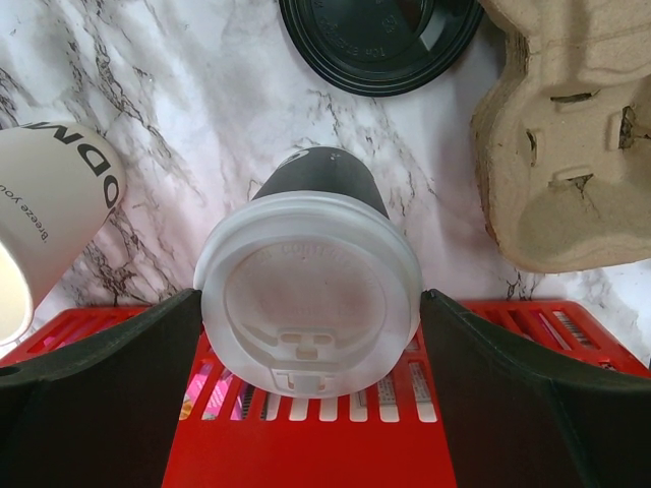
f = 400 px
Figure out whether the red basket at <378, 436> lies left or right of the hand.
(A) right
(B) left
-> (A) right
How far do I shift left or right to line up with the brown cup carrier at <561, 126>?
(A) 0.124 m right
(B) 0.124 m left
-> (A) 0.124 m right
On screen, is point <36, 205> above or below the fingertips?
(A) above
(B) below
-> (A) above
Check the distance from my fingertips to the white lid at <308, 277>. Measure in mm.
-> 10 mm.
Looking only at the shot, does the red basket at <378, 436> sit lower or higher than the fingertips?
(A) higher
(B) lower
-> (B) lower
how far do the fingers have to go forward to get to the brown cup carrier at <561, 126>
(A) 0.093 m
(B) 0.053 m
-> (A) 0.093 m
